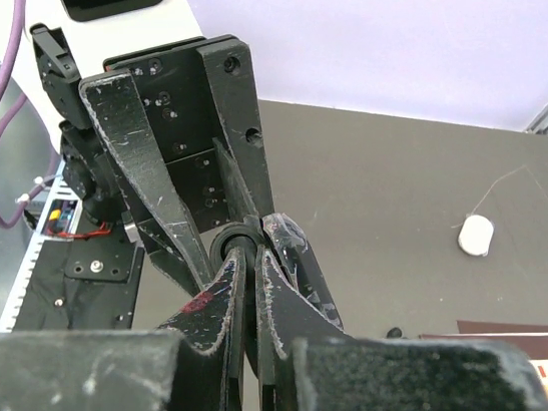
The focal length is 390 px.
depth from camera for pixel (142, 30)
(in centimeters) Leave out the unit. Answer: 17.2
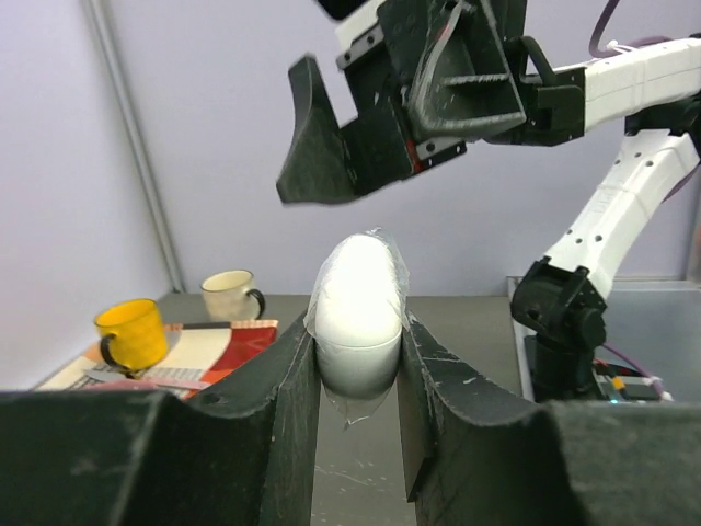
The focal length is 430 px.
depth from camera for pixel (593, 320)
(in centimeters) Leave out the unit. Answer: 43.1
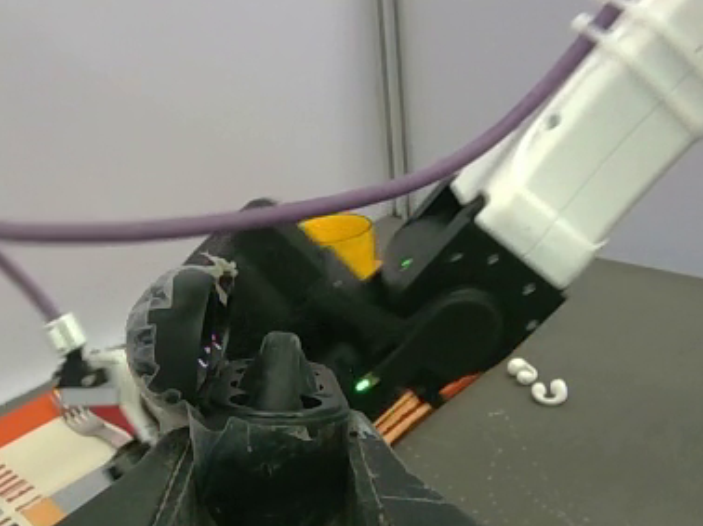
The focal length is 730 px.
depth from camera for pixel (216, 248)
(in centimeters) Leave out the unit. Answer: 31.2
